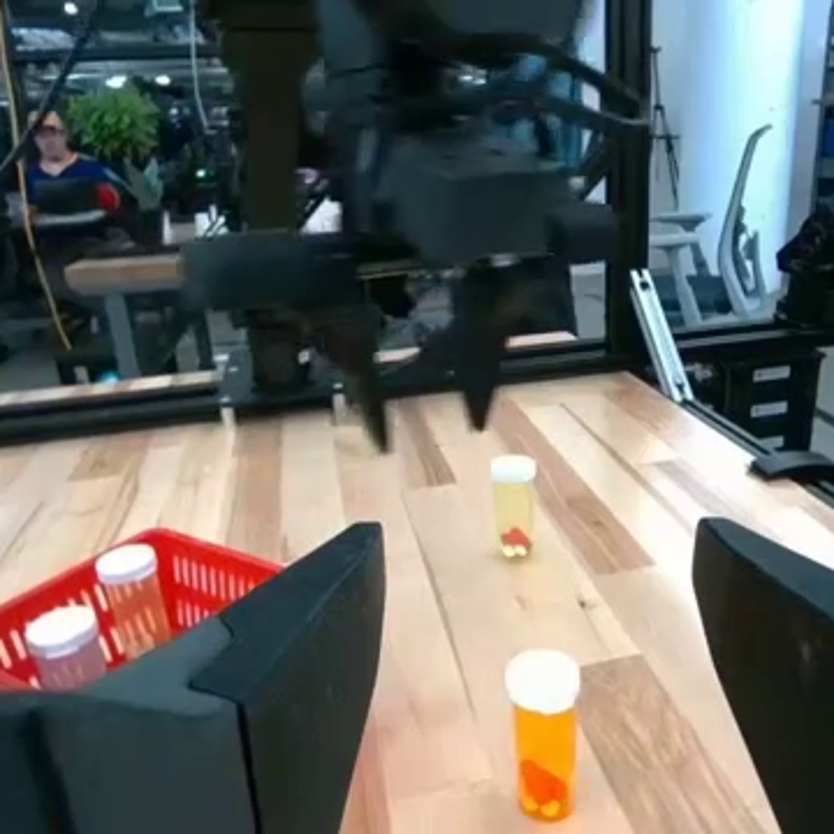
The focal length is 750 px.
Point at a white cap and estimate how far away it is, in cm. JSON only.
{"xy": [543, 675], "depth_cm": 27.3}
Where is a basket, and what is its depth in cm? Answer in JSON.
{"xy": [211, 575], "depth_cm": 38.5}
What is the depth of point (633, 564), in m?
0.46
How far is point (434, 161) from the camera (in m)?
0.26
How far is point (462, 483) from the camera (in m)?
0.59
